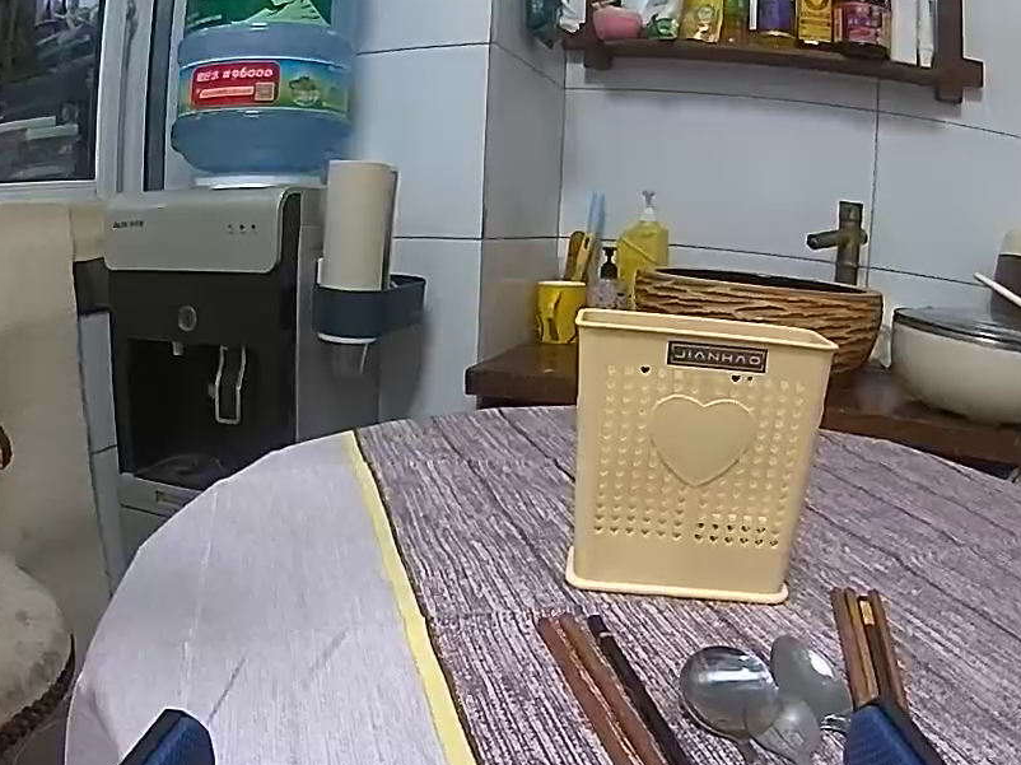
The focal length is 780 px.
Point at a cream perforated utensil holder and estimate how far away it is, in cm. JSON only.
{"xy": [698, 420], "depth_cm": 41.1}
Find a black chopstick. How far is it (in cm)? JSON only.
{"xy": [620, 662], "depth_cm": 37.1}
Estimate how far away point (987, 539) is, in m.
0.55
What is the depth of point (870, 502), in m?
0.62
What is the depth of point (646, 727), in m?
0.33
